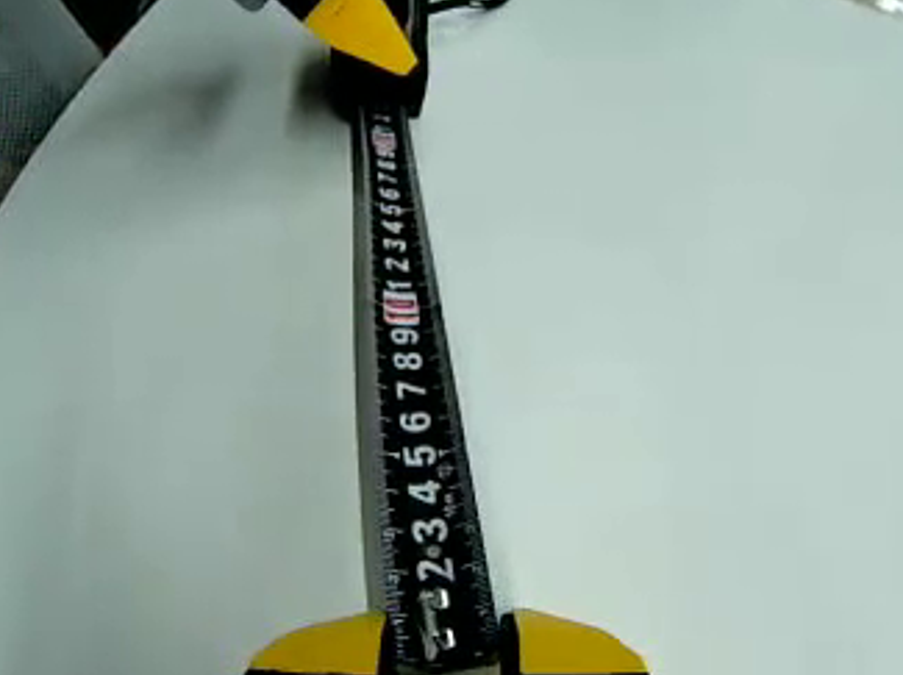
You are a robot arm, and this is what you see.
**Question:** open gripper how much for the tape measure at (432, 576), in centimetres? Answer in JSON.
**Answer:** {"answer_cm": 2.4}

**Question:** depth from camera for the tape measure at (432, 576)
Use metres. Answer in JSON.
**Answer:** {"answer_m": 0.114}

